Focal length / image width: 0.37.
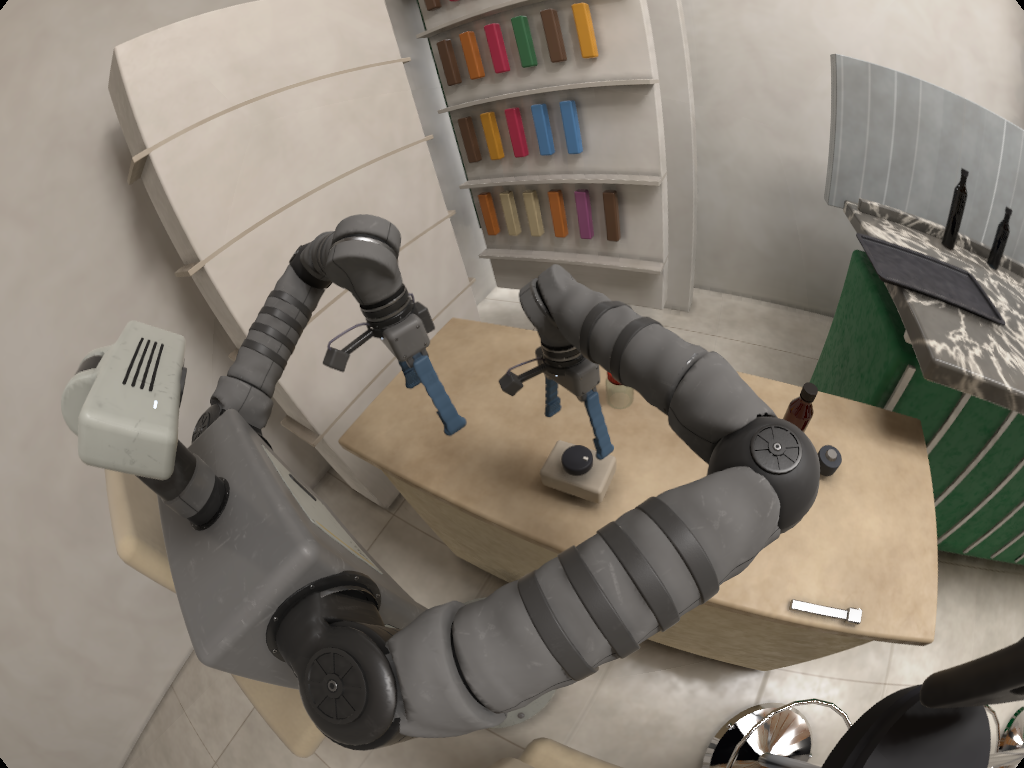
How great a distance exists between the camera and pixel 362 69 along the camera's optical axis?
1.04 metres

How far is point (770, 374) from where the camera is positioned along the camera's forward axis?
1870 millimetres

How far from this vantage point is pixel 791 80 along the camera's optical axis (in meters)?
1.24

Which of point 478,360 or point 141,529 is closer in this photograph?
point 141,529

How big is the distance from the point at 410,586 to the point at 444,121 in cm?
275.3

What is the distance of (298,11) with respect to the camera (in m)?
0.71

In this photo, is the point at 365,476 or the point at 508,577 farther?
the point at 365,476

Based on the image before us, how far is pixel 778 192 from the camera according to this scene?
1774 mm

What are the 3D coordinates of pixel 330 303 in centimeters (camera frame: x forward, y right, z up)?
(128.5, -67.2, 29.8)

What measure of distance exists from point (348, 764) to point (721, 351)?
2855mm

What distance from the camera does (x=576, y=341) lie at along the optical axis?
1.383 feet

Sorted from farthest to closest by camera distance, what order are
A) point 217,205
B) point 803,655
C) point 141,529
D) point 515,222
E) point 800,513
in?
point 515,222
point 217,205
point 803,655
point 141,529
point 800,513

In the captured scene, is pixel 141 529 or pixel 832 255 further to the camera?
pixel 832 255

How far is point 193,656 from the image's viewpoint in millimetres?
1207

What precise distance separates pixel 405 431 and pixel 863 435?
118.2 centimetres

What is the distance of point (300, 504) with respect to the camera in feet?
1.13

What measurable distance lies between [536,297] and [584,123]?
1671 mm

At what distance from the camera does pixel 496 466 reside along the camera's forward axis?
84.4cm

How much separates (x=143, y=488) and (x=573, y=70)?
218.9cm

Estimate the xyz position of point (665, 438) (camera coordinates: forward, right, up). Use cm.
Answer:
(79.7, 34.1, -12.1)

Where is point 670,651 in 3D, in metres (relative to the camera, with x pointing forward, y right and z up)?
(1.074, 0.579, -0.978)

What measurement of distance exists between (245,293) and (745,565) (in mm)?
1336

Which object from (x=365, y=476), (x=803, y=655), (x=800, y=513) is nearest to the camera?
(x=800, y=513)
